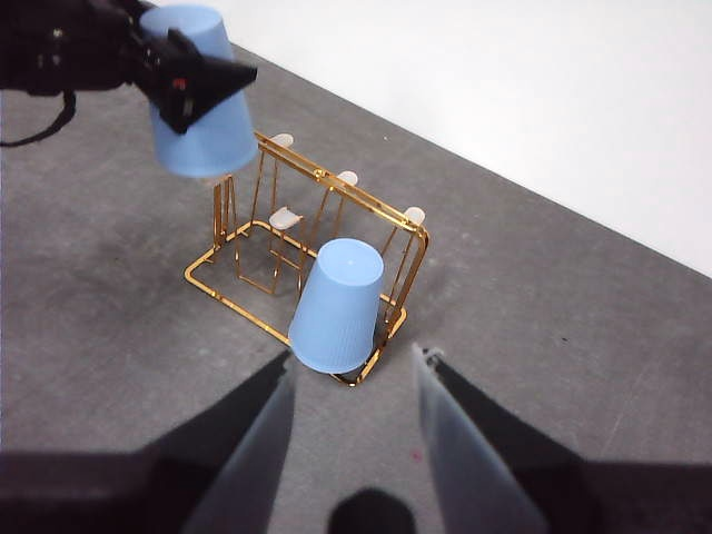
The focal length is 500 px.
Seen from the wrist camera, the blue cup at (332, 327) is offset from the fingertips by 3 cm left.
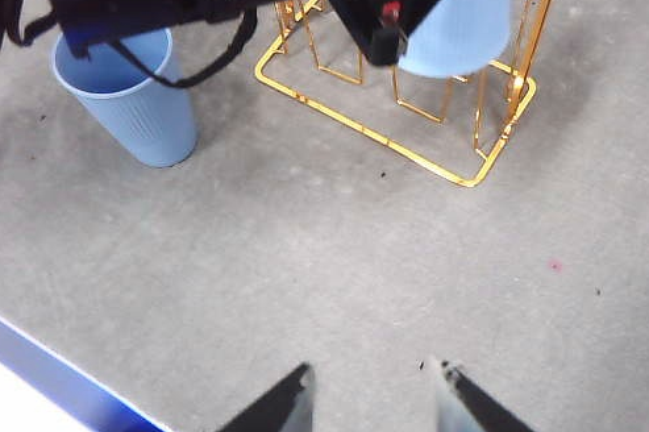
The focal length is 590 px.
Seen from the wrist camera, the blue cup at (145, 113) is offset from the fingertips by 17 cm left.
